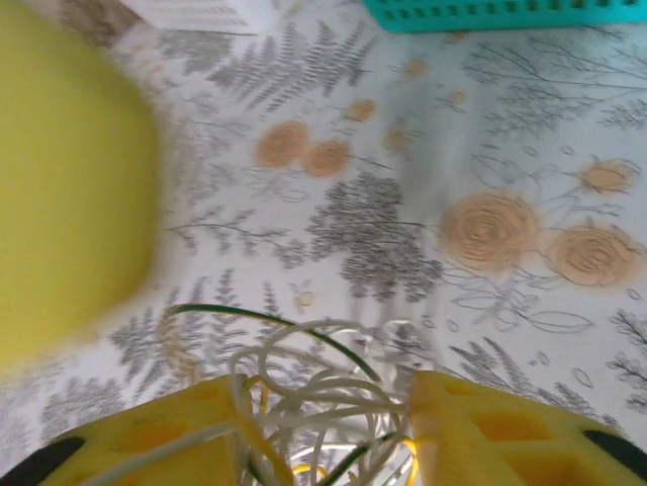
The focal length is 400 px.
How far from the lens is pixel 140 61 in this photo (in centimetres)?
42.7

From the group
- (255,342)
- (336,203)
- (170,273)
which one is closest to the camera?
(255,342)

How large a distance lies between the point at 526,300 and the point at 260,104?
0.229 m

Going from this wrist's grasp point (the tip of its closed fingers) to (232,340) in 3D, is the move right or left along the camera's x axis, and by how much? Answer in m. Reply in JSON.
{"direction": "left", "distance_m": 0.050}

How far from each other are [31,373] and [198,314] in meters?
0.132

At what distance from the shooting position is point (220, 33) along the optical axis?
0.379 meters

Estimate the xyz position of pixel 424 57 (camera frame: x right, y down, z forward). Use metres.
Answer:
(0.062, -0.118, 0.249)

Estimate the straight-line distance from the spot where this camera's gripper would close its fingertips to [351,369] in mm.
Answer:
81

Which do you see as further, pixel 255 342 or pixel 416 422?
pixel 255 342

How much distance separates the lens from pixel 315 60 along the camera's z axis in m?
0.295

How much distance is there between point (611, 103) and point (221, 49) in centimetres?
31.5

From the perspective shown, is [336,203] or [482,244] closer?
[482,244]

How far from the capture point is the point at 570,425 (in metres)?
0.065

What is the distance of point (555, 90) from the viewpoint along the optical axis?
199 mm

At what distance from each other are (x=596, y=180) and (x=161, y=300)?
0.777 ft

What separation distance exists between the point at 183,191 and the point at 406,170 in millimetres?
162

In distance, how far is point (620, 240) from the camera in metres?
0.154

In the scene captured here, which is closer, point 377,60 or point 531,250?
point 531,250

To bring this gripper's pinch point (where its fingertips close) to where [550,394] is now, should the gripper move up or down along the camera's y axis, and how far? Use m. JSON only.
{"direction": "down", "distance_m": 0.018}

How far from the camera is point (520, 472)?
60 millimetres

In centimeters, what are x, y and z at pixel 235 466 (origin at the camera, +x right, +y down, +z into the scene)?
(-1.7, 4.1, 7.2)

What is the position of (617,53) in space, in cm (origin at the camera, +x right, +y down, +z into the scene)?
(14.5, -9.4, 19.5)

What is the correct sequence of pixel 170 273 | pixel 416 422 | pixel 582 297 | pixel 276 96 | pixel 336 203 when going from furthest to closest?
pixel 276 96, pixel 170 273, pixel 336 203, pixel 582 297, pixel 416 422

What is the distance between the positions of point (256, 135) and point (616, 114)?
0.688 feet

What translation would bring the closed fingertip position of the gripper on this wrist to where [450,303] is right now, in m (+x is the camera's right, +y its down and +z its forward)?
(0.052, -0.010, 0.076)

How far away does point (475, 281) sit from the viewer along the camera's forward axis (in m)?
0.169

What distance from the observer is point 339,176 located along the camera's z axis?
22.9 cm
